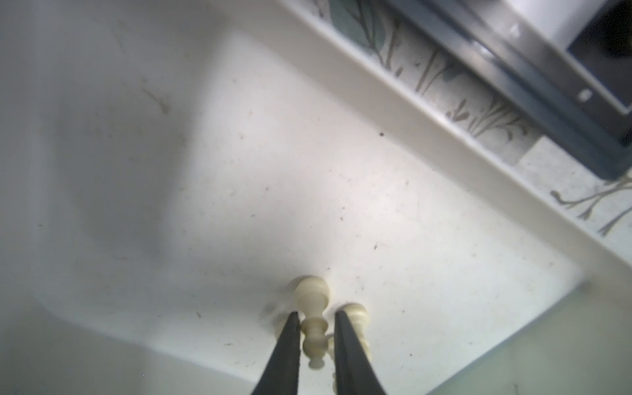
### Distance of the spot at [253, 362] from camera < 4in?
No

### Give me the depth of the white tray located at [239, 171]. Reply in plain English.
I'd estimate 3.4in.

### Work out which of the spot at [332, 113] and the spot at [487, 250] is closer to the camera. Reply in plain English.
That's the spot at [332, 113].

